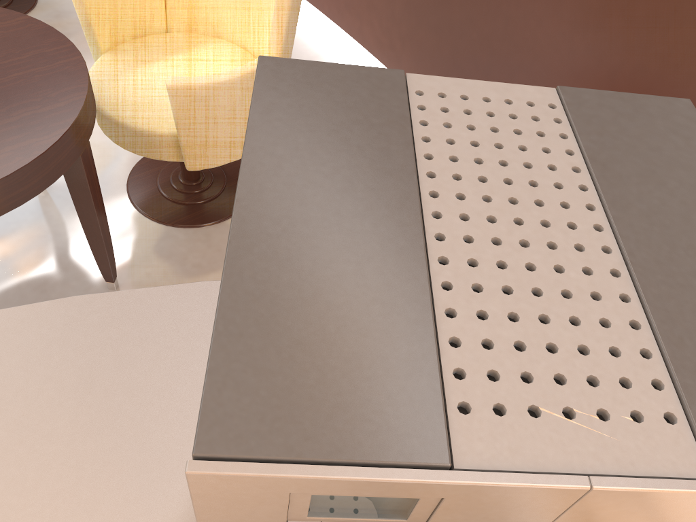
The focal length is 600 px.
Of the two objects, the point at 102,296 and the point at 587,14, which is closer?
the point at 102,296

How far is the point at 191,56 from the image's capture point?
2.06 meters

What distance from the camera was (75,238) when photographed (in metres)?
2.08

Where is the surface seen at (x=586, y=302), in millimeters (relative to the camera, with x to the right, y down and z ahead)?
(103, 18, 259)

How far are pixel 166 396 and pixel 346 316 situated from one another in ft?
1.28

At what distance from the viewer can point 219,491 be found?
203 millimetres

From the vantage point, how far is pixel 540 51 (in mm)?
2008

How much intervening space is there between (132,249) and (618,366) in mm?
2030

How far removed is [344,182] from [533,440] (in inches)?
5.6

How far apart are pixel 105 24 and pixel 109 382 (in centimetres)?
176

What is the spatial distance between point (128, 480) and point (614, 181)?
1.47 feet

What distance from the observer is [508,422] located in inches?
8.6

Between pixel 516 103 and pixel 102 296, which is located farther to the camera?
pixel 102 296

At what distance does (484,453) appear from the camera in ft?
0.68

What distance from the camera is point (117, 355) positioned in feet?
1.94

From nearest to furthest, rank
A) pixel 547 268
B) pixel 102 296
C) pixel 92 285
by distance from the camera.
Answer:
pixel 547 268 → pixel 102 296 → pixel 92 285

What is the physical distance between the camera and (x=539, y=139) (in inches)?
13.0

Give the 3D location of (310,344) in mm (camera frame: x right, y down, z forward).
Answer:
(-14, 31, 227)

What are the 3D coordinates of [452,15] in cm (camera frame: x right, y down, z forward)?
(41, -95, 234)

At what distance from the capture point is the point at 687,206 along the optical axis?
1.00 ft

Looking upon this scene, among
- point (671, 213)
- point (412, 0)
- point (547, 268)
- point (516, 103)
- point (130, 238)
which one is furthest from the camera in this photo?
point (412, 0)

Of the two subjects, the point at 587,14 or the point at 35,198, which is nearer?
the point at 587,14

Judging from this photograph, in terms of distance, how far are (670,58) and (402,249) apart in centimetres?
164
